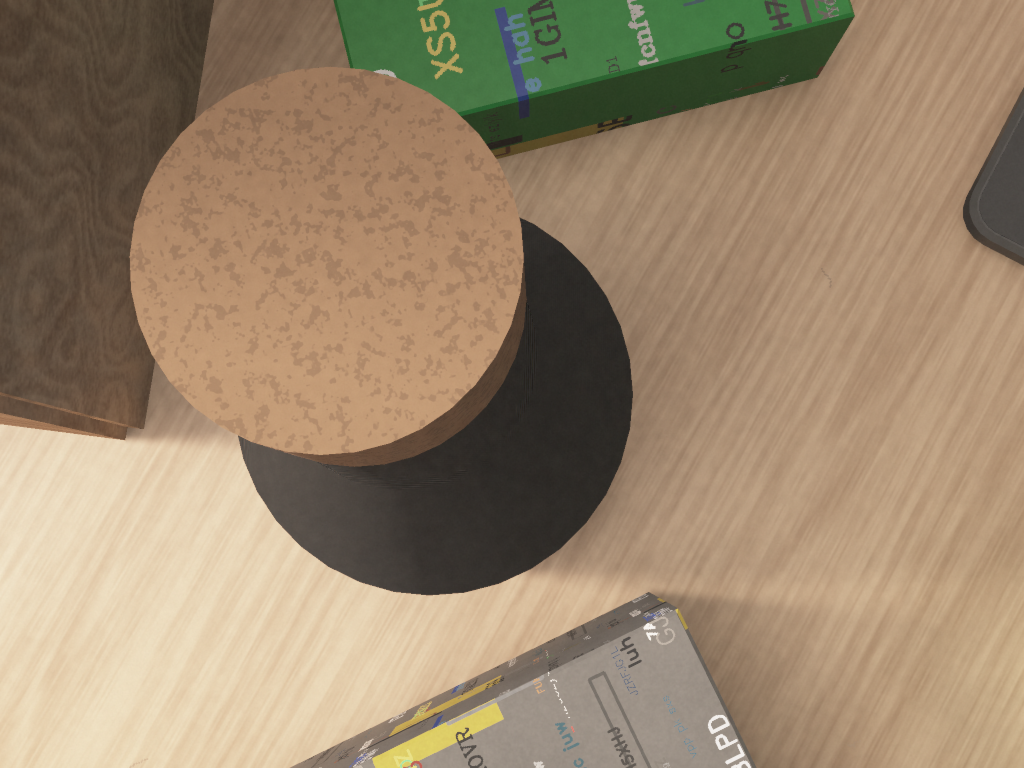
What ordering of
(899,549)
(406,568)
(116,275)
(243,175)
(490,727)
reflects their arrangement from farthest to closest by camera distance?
(899,549)
(116,275)
(490,727)
(406,568)
(243,175)

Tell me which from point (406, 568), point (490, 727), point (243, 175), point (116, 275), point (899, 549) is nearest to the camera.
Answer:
point (243, 175)

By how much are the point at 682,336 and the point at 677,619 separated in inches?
3.88

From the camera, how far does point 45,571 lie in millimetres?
323

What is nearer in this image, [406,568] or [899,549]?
[406,568]

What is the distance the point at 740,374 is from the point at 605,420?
15.8cm

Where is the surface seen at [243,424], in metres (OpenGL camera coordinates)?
(-0.020, -0.003, -0.093)

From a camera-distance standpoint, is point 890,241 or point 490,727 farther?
point 890,241

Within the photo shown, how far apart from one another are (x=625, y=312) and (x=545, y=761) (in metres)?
0.126

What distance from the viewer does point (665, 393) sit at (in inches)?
12.77

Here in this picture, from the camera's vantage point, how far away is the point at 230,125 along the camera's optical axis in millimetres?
96

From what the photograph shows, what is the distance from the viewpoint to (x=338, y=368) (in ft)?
0.306

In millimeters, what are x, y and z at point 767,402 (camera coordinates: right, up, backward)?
(66, -5, -323)

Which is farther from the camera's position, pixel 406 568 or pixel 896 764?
pixel 896 764

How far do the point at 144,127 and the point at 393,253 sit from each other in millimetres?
226

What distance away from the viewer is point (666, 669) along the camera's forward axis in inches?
9.73

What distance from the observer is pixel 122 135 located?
286mm

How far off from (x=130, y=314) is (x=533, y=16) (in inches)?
4.78

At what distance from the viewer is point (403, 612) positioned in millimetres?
319

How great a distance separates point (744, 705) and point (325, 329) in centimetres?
24.8

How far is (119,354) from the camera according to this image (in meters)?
0.302

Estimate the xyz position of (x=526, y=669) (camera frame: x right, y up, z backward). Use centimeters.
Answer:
(0.3, -6.3, -27.4)

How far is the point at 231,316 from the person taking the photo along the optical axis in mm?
94
